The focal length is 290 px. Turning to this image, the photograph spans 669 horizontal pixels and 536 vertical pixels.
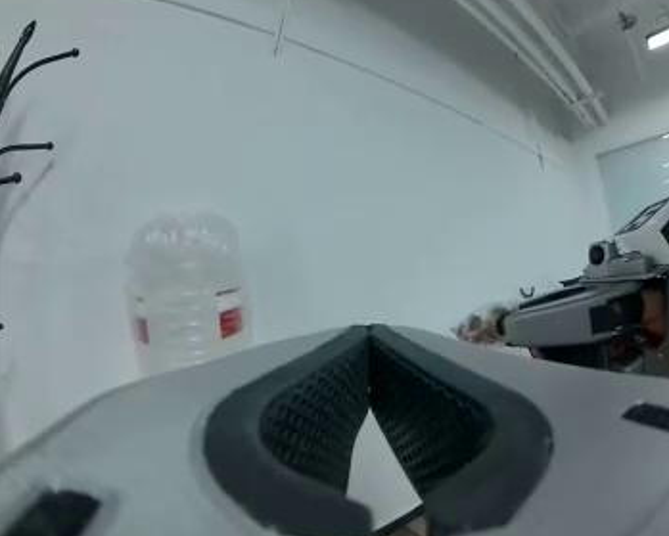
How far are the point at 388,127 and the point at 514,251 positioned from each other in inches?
50.98

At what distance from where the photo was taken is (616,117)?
2.315 meters

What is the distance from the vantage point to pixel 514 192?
72.86 inches

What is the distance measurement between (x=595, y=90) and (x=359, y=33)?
3.293 metres

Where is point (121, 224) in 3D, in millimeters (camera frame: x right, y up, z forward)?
(-609, 91, 744)

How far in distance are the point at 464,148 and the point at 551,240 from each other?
1.419 m

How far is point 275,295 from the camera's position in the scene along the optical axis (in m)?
0.984

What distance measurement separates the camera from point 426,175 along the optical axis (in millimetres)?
1356

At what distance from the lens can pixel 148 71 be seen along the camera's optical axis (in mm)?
725

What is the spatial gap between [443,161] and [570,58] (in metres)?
1.702

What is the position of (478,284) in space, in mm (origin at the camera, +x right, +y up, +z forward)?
(809, -122, 1563)

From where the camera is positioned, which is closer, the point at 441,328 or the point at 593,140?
the point at 441,328

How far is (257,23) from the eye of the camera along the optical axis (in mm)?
881

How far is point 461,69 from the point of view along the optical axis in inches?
61.90

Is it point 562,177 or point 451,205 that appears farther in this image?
point 562,177

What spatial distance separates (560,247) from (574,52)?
2.166 metres

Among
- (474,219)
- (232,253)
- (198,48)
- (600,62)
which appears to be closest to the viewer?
(232,253)

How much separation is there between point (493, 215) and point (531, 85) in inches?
81.27

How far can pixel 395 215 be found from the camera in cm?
125.0

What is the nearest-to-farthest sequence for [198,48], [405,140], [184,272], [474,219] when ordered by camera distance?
[184,272] < [198,48] < [405,140] < [474,219]

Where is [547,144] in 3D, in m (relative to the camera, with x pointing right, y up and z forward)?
(2.210, 1.174, 2.327)

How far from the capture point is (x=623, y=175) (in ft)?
8.471
